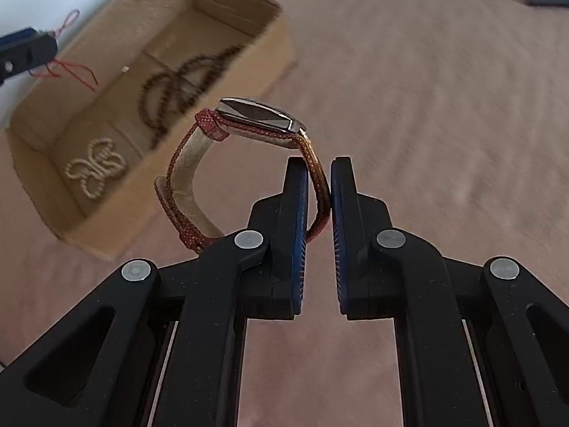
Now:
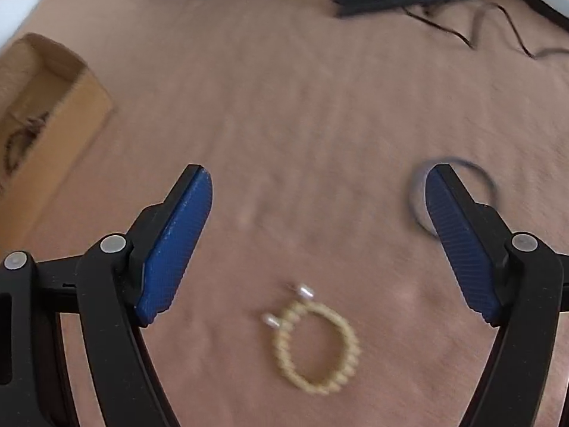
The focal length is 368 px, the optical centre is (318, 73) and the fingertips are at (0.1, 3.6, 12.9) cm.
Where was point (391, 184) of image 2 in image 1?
out of view
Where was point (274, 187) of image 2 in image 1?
[490, 165]
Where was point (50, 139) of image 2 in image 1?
[229, 83]
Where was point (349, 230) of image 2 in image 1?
[558, 213]
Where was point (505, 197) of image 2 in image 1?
out of view
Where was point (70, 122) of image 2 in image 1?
[252, 67]
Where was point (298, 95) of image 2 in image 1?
[505, 74]
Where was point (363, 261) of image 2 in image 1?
out of view
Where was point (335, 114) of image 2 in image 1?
[541, 98]
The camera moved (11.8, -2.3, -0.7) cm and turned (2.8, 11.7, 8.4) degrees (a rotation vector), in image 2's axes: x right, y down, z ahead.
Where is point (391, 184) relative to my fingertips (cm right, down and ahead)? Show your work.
In image 1: out of view, so can't triangulate
Estimated depth ≈ 26.2 cm
Right of the camera ≈ 5.4 cm
Down from the camera ≈ 8.3 cm
From the fingertips = (right, down, depth) − fingertips = (5.4, 8.3, 26.2) − (0.1, 3.6, 12.9) = (5.3, 4.7, 13.3) cm
Is that point where the fingertips would close? no
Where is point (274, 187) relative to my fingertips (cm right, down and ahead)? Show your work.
In image 1: (490, 165)
Lens distortion: too large to triangulate
Estimated depth ≈ 26.9 cm
Right of the camera ≈ -3.3 cm
Down from the camera ≈ 8.7 cm
From the fingertips = (right, down, depth) − fingertips = (-3.3, 8.7, 26.9) − (0.1, 3.6, 12.9) = (-3.4, 5.1, 14.0) cm
Is that point where the fingertips would close? no
